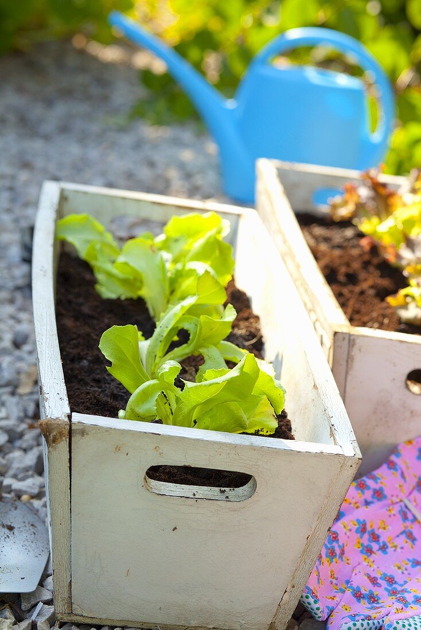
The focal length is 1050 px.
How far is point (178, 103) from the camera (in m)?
1.875
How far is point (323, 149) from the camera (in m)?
1.462
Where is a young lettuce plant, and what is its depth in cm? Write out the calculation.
Location: (199, 397)
Edges: (101, 350), (280, 411)
Apparent size = √((280 − 101)² + (411 − 350)²) = 189 px
Real size ≈ 14.3 cm
Distance = focal length × real size ÷ apparent size = 1050 × 14.3 ÷ 189 = 79.4 cm
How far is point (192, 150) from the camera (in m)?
1.769
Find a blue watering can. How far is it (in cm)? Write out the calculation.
Location: (285, 107)
Edges: (111, 24), (391, 127)
Apparent size = √((391 − 111)² + (127 − 24)²) = 298 px
Real size ≈ 41.6 cm
Distance = focal length × real size ÷ apparent size = 1050 × 41.6 ÷ 298 = 146.6 cm
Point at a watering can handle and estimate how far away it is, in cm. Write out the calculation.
Location: (348, 49)
Edges: (285, 31), (394, 105)
Apparent size = √((394 − 285)² + (105 − 31)²) = 132 px
Real size ≈ 17.5 cm
Distance = focal length × real size ÷ apparent size = 1050 × 17.5 ÷ 132 = 139.2 cm
